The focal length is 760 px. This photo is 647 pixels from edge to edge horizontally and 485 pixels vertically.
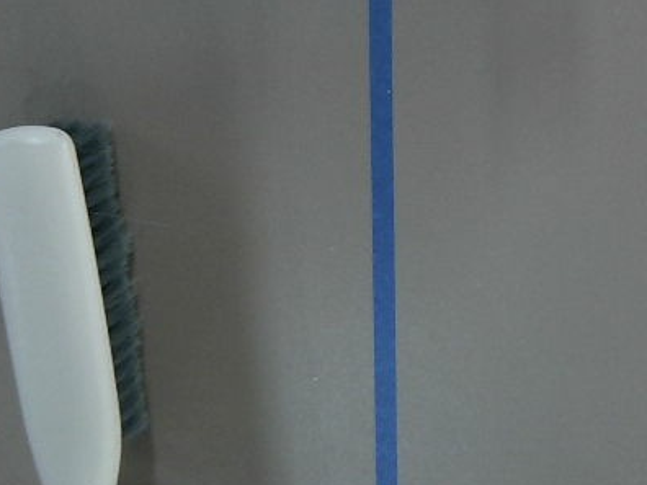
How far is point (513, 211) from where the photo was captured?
0.330 meters

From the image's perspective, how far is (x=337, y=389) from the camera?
0.347 m

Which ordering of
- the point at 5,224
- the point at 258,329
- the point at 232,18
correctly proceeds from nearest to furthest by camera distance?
the point at 5,224 → the point at 232,18 → the point at 258,329

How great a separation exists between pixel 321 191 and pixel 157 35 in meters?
0.098

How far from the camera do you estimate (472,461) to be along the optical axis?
0.349 metres

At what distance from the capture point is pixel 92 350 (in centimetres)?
30.2

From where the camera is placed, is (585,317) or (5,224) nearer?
(5,224)

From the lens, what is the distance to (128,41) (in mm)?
328

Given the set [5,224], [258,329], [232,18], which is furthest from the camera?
[258,329]

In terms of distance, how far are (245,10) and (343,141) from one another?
70mm

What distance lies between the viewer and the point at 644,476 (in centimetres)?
34.5

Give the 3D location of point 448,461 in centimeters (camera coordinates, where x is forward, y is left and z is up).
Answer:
(34.9, -5.8, -10.1)

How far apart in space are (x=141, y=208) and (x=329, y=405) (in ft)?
0.405

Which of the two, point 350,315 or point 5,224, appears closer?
point 5,224

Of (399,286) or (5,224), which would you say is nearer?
(5,224)

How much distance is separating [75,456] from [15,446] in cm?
7.2

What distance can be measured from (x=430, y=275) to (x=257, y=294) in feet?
0.257

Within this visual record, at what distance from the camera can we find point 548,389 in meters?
0.341

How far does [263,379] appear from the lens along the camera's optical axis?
348 mm

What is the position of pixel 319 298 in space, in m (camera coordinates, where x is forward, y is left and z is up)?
(0.341, 0.002, -0.025)

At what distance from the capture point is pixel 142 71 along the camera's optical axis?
33.0 centimetres

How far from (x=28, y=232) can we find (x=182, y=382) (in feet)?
0.332

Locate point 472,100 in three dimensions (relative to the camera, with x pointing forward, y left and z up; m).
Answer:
(0.324, -0.065, 0.062)
